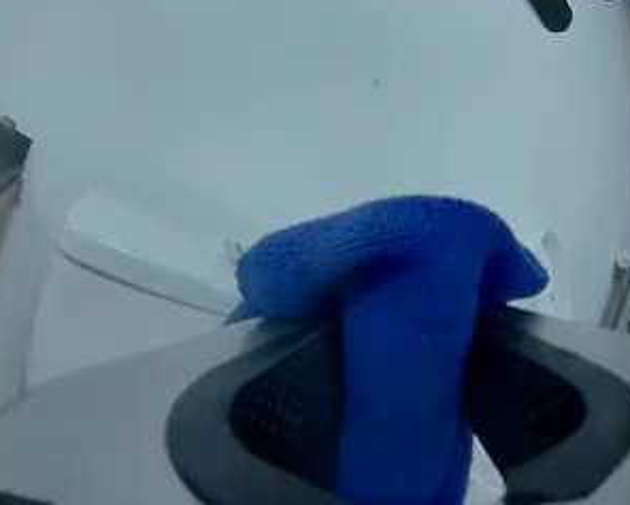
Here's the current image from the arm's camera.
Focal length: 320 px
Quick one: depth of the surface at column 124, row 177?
Close to 0.414 m.
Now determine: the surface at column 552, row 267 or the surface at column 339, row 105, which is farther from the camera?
The surface at column 552, row 267 lies farther out.
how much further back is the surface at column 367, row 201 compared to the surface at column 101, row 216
Roughly 0.270 m farther from the camera.
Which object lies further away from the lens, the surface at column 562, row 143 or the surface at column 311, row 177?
My answer is the surface at column 562, row 143.
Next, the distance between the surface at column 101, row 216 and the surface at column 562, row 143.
~1.210 m
